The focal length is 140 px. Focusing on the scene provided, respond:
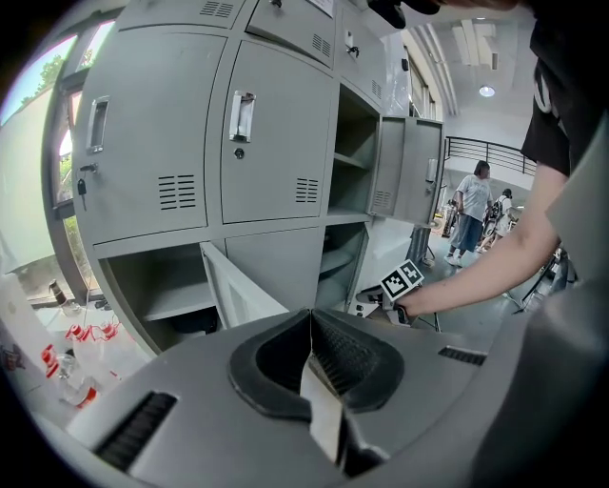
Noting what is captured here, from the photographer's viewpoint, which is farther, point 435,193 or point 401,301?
point 435,193

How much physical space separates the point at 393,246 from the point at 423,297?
523 mm

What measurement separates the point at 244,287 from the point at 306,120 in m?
0.384

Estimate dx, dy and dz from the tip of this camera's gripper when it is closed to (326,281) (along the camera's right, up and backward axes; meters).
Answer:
(0.118, -0.194, -0.744)

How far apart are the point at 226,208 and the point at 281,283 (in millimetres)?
265

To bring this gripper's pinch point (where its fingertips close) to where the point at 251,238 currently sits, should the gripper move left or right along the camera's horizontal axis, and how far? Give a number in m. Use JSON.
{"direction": "left", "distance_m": 0.136}

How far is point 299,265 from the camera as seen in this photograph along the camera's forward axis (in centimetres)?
44.2

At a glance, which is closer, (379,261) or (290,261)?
(290,261)

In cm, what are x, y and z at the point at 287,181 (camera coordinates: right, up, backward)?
(-4.4, 14.3, -32.7)

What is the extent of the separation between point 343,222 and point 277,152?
31.2 centimetres

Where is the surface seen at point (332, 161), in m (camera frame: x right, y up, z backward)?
(0.076, 0.230, -0.379)

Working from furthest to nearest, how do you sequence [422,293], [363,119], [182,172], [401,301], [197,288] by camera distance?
[363,119] → [197,288] → [401,301] → [422,293] → [182,172]

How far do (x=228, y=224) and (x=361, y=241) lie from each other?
0.601 meters

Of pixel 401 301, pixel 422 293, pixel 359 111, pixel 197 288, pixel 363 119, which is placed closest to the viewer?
pixel 422 293

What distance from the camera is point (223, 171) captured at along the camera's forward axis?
0.239 m

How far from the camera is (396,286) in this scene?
0.304m

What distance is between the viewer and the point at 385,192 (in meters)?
0.529

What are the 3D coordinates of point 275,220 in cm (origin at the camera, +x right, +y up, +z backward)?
(-7.5, 5.0, -34.3)

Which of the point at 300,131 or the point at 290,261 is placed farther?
the point at 290,261

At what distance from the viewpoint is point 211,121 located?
18.9 centimetres

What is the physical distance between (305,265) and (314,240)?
0.086 meters

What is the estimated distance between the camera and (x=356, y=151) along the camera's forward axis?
608 mm

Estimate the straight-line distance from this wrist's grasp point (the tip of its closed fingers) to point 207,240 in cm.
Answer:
26.9

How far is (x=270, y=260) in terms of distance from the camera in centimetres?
37.4

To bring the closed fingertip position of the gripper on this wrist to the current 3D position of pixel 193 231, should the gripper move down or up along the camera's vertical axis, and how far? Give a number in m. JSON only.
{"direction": "up", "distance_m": 0.073}

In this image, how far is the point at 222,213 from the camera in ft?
0.874

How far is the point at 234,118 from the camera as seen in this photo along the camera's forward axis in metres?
0.210
